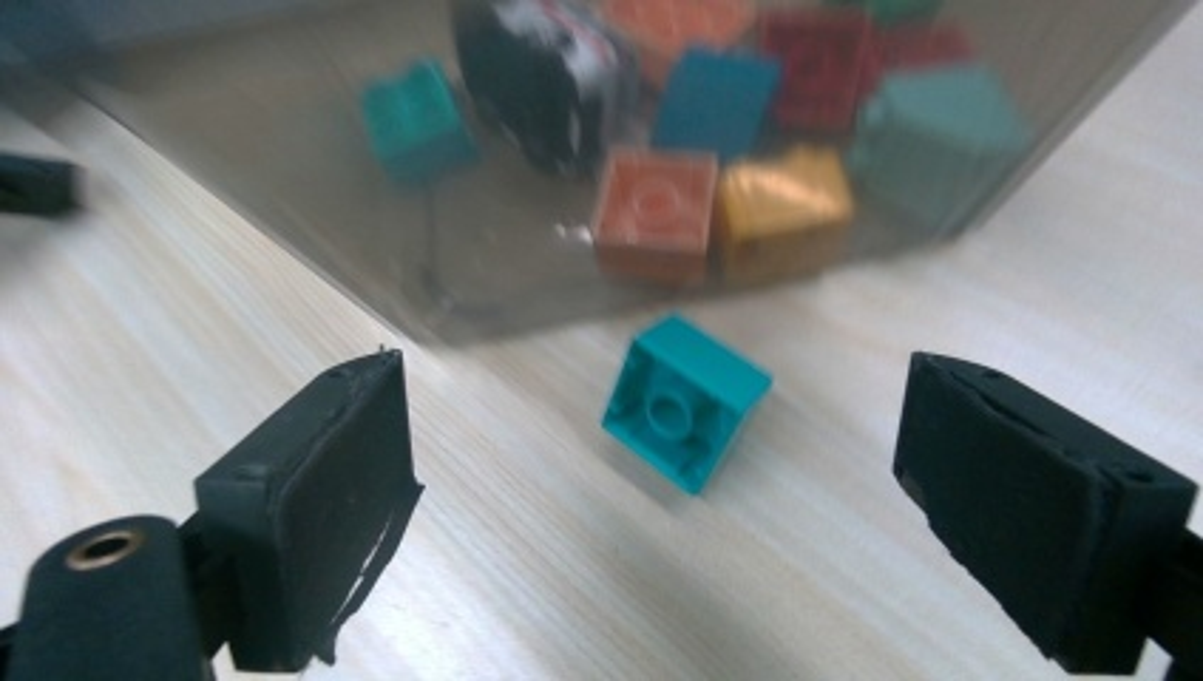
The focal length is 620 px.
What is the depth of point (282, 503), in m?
0.061
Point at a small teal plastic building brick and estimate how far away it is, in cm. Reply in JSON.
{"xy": [690, 390], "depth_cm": 14.8}
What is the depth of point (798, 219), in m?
0.158
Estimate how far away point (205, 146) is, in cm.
9.9
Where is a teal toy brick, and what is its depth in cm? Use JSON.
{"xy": [940, 140], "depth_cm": 13.8}
